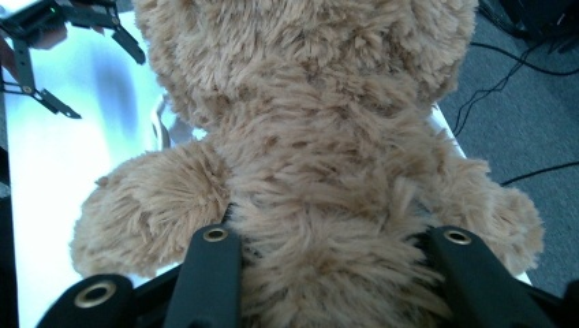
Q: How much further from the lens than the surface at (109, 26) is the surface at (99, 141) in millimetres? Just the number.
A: 81
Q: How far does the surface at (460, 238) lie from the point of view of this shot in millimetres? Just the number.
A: 71
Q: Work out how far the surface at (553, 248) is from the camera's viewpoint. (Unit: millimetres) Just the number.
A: 1054
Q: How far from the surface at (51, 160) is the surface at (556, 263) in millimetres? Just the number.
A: 1454
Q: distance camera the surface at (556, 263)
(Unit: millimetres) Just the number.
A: 1038
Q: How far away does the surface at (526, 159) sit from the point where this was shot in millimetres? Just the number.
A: 1147
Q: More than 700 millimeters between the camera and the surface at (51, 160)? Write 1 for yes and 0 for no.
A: 0
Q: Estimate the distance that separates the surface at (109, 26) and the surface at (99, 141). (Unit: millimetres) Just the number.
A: 155
